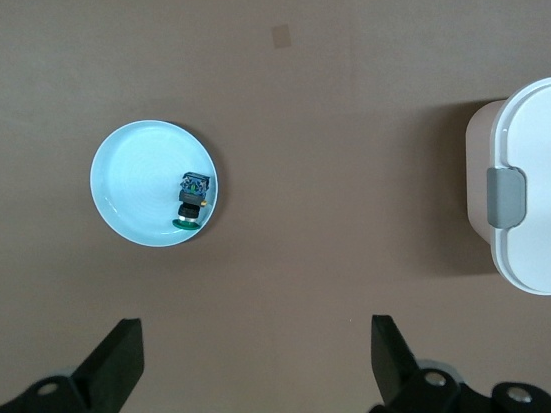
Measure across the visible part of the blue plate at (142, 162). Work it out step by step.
Real span ≈ 18.4 cm
Edges: (154, 120), (154, 246)
Apparent span = 246 - 120 = 126 px
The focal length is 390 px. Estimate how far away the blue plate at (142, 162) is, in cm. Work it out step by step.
Depth = focal length · real span / apparent span = 390 · 18.4 / 126 = 57.0 cm
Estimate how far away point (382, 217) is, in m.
0.569
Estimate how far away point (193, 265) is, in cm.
59.2
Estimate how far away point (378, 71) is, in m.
0.534
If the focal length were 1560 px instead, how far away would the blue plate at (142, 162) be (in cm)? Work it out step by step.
Depth = focal length · real span / apparent span = 1560 · 18.4 / 126 = 227.8 cm
